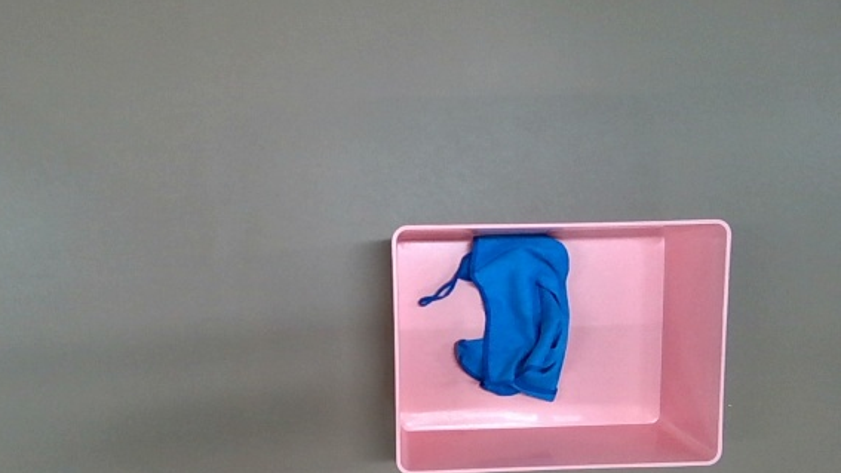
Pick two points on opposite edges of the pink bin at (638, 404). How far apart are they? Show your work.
Physical size ≈ 33.8 cm
Edges: (395, 350), (724, 344)
Apparent size = √((724 - 395)² + (350 - 344)²) = 329 px
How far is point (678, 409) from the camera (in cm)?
63.5
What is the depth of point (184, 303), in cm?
64.2
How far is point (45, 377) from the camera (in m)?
0.650
